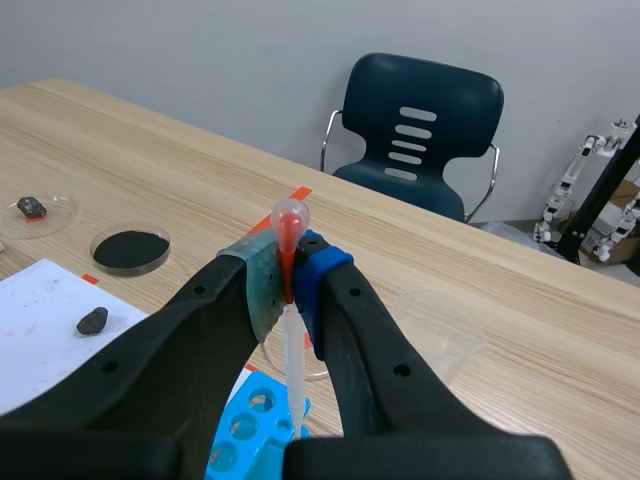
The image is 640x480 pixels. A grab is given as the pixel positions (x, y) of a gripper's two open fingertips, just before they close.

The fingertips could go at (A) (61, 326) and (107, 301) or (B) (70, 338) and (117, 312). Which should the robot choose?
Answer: B

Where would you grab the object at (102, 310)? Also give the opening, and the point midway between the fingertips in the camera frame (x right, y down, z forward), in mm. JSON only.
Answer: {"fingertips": [[72, 345], [117, 307]], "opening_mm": 55, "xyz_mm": [-228, 87, 384]}

